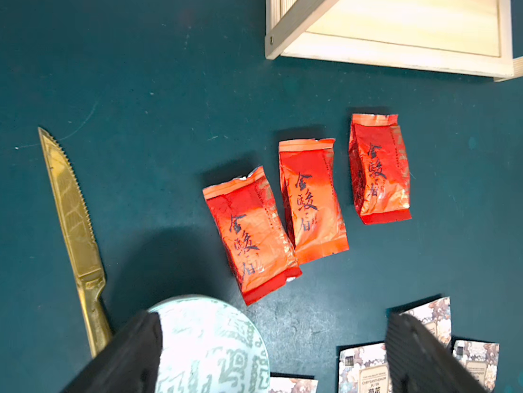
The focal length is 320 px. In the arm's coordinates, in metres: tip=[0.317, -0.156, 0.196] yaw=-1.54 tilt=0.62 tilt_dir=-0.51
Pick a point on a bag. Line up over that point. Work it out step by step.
Bag: at (380, 169)
Spot straight below the gripper: (199, 227)
Gap right in the picture: about 0.165 m
Gap up in the picture: about 0.045 m
Picture right, in the arm's axes = (cos(yaw), sin(yaw)) = (cos(-1.54), sin(-1.54)) = (0.031, -1.000)
Picture up, in the arm's axes = (-sin(yaw), cos(yaw)) = (1.000, 0.031)
Move = gap right * picture right + gap up * picture up = 0.165 * (0.031, -1.000) + 0.045 * (1.000, 0.031) = (0.050, -0.164) m
New position = tip + move = (0.317, -0.156) + (0.050, -0.164) = (0.367, -0.320) m
Distance to move = sqrt(0.050^2 + (-0.164)^2) = 0.171 m
Lined up before moving (within 0.02 m)? 0.171 >= 0.02, so no
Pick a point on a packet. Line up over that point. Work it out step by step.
Packet: at (240, 199)
Spot straight below the gripper: (199, 227)
Gap right in the picture: about 0.031 m
Gap up in the picture: about 0.023 m
Picture right, in the arm's axes = (cos(yaw), sin(yaw)) = (cos(-1.54), sin(-1.54)) = (0.031, -1.000)
Picture up, in the arm's axes = (-sin(yaw), cos(yaw)) = (1.000, 0.031)
Move = gap right * picture right + gap up * picture up = 0.031 * (0.031, -1.000) + 0.023 * (1.000, 0.031) = (0.024, -0.030) m
New position = tip + move = (0.317, -0.156) + (0.024, -0.030) = (0.341, -0.186) m
Distance to move = sqrt(0.024^2 + (-0.030)^2) = 0.038 m
Lined up before moving (within 0.02 m)? 0.038 >= 0.02, so no
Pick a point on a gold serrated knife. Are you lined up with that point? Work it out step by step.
Gold serrated knife: at (67, 193)
Spot straight below the gripper: (199, 227)
Gap right in the picture: about -0.098 m
Gap up in the picture: about 0.030 m
Picture right, in the arm's axes = (cos(yaw), sin(yaw)) = (cos(-1.54), sin(-1.54)) = (0.031, -1.000)
Picture up, in the arm's axes = (-sin(yaw), cos(yaw)) = (1.000, 0.031)
Move = gap right * picture right + gap up * picture up = -0.098 * (0.031, -1.000) + 0.030 * (1.000, 0.031) = (0.027, 0.099) m
New position = tip + move = (0.317, -0.156) + (0.027, 0.099) = (0.344, -0.057) m
Distance to move = sqrt(0.027^2 + 0.099^2) = 0.103 m
Lined up (within 0.02 m)? 0.103 >= 0.02, so no
